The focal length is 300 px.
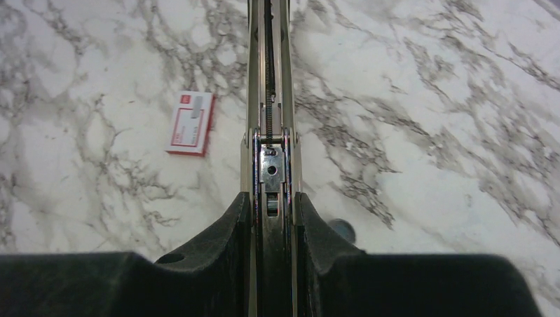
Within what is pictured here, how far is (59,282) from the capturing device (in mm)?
32

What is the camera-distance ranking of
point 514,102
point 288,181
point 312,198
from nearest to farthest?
point 288,181 < point 312,198 < point 514,102

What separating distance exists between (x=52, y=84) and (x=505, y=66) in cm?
51.5

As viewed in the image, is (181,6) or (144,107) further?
(181,6)

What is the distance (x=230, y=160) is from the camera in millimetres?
314

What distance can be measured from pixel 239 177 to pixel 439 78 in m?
0.246

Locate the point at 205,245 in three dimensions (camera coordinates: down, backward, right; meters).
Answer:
(0.024, -0.082, -0.020)

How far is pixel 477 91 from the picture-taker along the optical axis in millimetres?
328

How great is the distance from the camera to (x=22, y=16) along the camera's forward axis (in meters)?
0.380

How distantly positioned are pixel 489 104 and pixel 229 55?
29.4 centimetres

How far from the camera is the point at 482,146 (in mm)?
309

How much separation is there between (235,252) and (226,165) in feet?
0.788

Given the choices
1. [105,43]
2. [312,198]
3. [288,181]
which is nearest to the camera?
[288,181]

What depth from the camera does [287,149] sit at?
139 mm

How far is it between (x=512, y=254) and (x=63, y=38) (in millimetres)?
540

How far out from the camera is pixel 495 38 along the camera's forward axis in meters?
0.348

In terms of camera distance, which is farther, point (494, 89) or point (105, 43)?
point (105, 43)

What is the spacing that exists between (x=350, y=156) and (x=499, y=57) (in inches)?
8.47

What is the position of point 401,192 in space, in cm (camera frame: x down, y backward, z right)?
(3.4, -29.8, 12.0)

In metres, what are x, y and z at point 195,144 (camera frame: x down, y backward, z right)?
(-0.015, -0.310, -0.085)

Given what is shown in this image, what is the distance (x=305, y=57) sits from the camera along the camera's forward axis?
34.8cm

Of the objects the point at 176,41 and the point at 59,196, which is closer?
the point at 59,196

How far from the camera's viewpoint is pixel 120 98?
341 millimetres
